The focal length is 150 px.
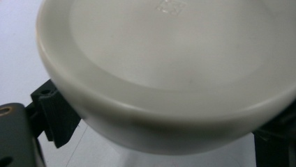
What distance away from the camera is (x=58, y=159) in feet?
0.549

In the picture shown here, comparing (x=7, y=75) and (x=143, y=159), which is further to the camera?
(x=7, y=75)

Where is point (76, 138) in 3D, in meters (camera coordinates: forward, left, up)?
(0.180, 0.085, -0.065)

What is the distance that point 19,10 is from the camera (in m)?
0.298

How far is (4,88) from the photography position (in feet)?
0.685

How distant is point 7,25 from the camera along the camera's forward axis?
27.5cm

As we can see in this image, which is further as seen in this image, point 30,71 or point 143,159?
point 30,71

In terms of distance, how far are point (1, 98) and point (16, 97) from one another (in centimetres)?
1.8

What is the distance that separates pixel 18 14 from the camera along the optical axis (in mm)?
292

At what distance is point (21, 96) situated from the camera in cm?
20.4

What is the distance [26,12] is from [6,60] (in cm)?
12.5

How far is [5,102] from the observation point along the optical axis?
0.199 metres

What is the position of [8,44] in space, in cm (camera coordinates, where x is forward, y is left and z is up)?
(25.1, 23.2, 6.5)

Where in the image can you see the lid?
(167, 73)

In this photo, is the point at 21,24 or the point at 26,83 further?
the point at 21,24

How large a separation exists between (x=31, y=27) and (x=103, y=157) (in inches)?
10.63

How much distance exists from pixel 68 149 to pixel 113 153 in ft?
0.171

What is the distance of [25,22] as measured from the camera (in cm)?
28.2
